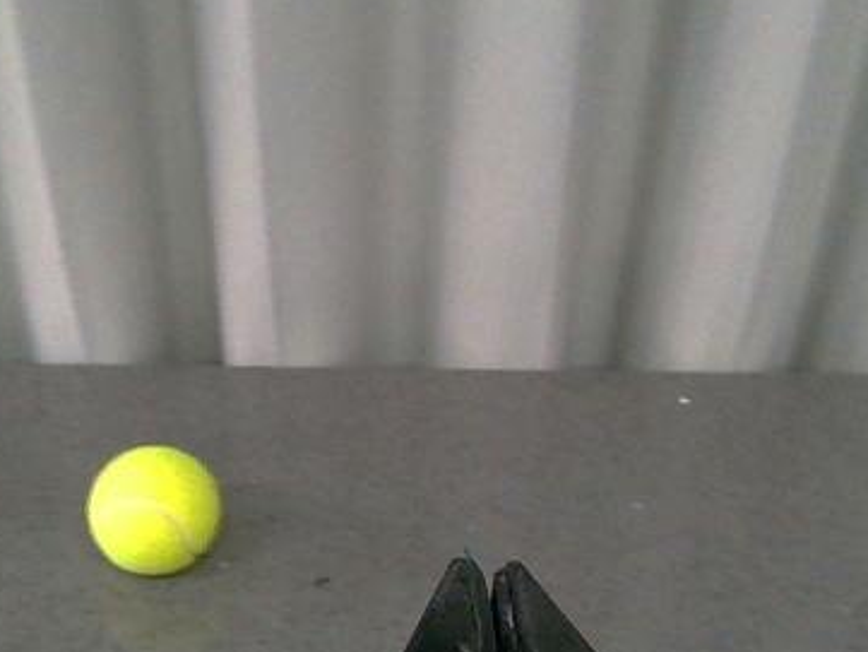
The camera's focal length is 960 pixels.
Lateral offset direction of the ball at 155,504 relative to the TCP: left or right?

The side of the gripper that the ball at 155,504 is on is the left.

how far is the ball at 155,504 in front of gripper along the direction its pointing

The gripper's remaining advance to be level with the ball at 155,504 is 30.9 centimetres.

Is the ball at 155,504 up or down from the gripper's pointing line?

To aim directly at the ball at 155,504, the end effector must shift, in its own frame, down.

